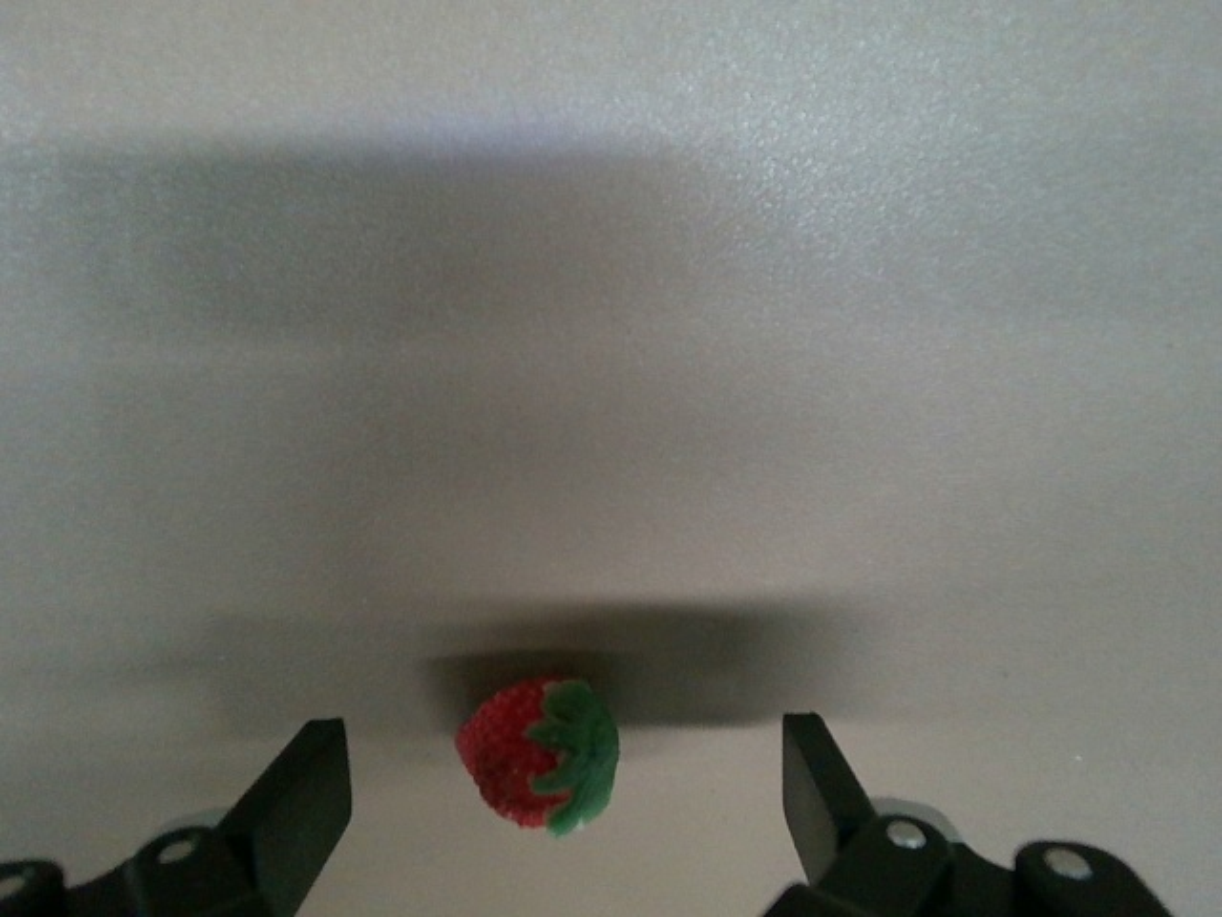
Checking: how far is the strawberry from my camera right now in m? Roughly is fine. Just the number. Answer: 0.15
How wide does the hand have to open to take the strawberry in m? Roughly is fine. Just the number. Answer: 0.03
